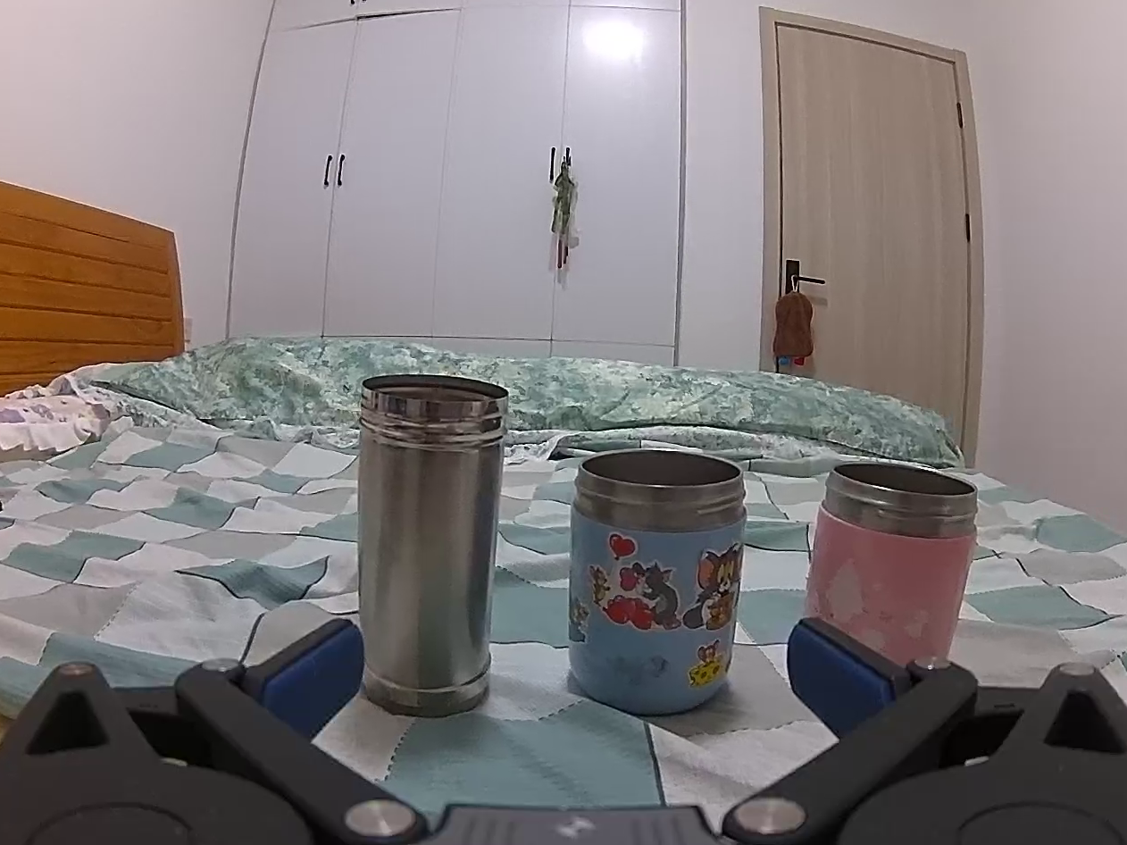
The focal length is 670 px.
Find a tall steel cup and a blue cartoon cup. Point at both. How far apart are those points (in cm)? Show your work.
Tall steel cup: at (429, 542), depth ~ 26.8 cm
Blue cartoon cup: at (654, 579), depth ~ 27.9 cm
Offset in the image plane ~ 9.5 cm
Depth offset = 27.9 - 26.8 = 1.1 cm
Distance = sqrt(offset in the image plane**2 + depth offset**2) = sqrt(9.5**2 + 1.1**2) = 9.6 cm
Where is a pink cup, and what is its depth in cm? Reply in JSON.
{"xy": [893, 562], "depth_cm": 27.4}
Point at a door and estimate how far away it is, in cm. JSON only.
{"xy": [871, 240], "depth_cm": 226.9}
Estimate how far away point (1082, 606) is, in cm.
40.2
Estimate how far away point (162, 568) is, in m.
0.41
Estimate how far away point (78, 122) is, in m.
1.31
